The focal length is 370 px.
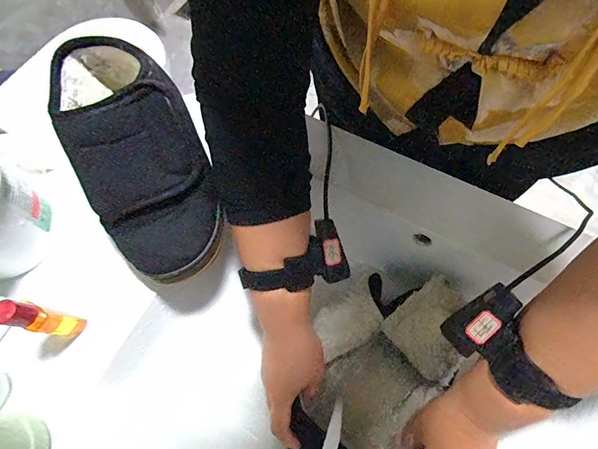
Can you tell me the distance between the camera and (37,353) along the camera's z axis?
396 millimetres

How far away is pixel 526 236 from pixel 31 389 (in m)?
0.535

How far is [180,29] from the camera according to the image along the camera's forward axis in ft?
5.520

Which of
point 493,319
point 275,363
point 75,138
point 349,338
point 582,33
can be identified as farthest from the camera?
point 349,338

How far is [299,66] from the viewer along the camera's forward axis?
14.90 inches

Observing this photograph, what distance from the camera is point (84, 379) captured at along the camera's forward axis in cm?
39.3

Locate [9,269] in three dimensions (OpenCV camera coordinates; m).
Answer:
(-0.302, 0.047, 0.418)

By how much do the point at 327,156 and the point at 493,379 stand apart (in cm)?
27.8

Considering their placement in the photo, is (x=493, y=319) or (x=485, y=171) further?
(x=485, y=171)

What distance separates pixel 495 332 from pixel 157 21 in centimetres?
168.9

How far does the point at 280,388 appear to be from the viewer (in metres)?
0.392

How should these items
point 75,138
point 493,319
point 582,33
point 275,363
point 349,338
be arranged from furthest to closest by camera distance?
point 349,338 → point 275,363 → point 75,138 → point 493,319 → point 582,33

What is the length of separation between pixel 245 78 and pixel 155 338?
0.990ft

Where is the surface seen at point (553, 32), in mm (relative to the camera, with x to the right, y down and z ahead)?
(126, -95, 173)

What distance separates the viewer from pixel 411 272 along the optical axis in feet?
1.438

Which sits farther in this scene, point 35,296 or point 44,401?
point 35,296

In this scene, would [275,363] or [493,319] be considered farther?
[275,363]

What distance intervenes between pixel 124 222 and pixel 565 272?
1.315 feet

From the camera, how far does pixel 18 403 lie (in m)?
0.380

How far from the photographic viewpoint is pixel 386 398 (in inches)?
17.05

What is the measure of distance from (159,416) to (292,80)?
0.384 m

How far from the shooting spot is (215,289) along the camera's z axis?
1.532 ft

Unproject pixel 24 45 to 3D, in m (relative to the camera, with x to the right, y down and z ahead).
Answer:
(-0.852, -0.560, 1.237)
